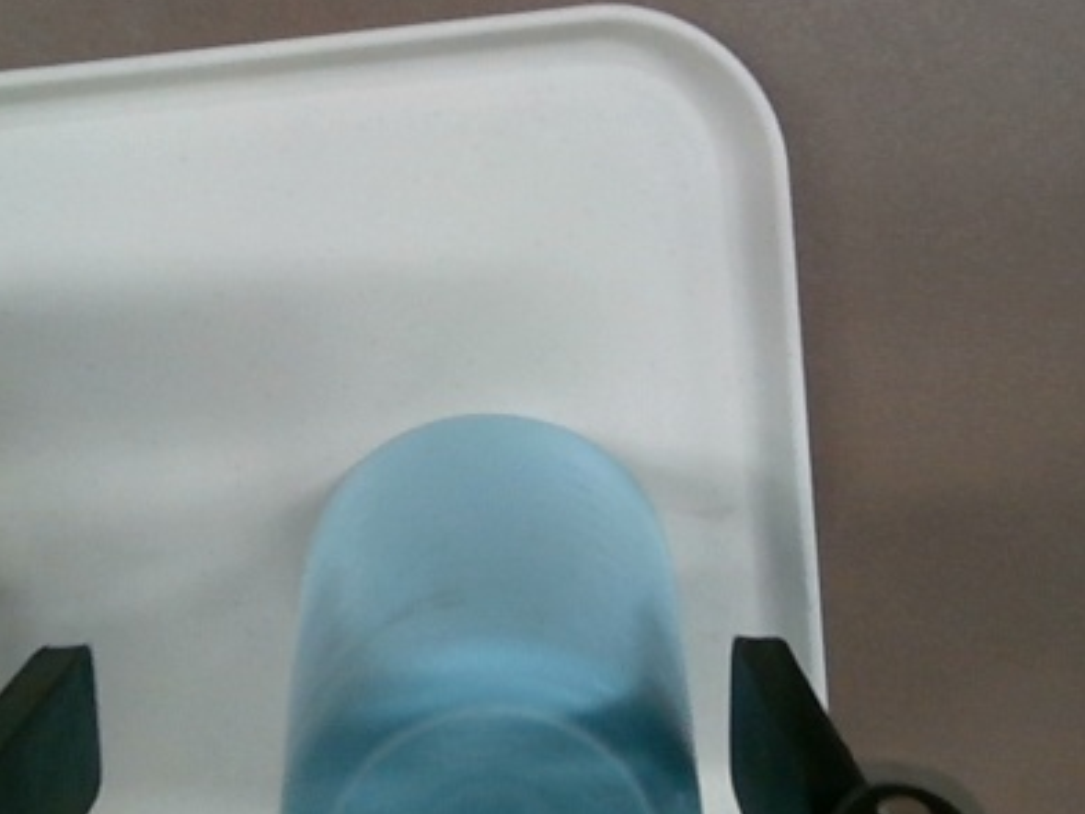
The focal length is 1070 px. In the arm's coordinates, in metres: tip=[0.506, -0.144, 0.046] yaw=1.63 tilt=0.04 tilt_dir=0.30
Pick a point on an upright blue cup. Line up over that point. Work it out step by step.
Upright blue cup: at (492, 674)
Spot straight below the gripper: (419, 661)
Error right in the picture ≈ 0.011 m
Error up in the picture ≈ 0.015 m
Picture right, in the arm's axes = (cos(yaw), sin(yaw)) = (cos(1.63), sin(1.63)) = (-0.059, 0.998)
Picture up, in the arm's axes = (-sin(yaw), cos(yaw)) = (-0.998, -0.059)
Move = error right · picture right + error up · picture up = 0.011 · (-0.059, 0.998) + 0.015 · (-0.998, -0.059) = (-0.016, 0.010) m
Goal = tip + move = (0.506, -0.144) + (-0.016, 0.010) = (0.490, -0.134) m
Distance to move = √((-0.016)² + 0.010²) = 0.019 m
Lined up already (within 0.02 m)? 0.019 < 0.02, so yes
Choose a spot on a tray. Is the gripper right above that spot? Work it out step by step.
Tray: at (506, 164)
Spot straight below the gripper: (419, 661)
Error right in the picture ≈ 0.016 m
Error up in the picture ≈ 0.074 m
Picture right, in the arm's axes = (cos(yaw), sin(yaw)) = (cos(1.63), sin(1.63)) = (-0.059, 0.998)
Picture up, in the arm's axes = (-sin(yaw), cos(yaw)) = (-0.998, -0.059)
Move = error right · picture right + error up · picture up = 0.016 · (-0.059, 0.998) + 0.074 · (-0.998, -0.059) = (-0.075, 0.012) m
Goal = tip + move = (0.506, -0.144) + (-0.075, 0.012) = (0.431, -0.132) m
Distance to move = √((-0.075)² + 0.012²) = 0.076 m
Lined up (within 0.02 m)? 0.076 ≥ 0.02, so no
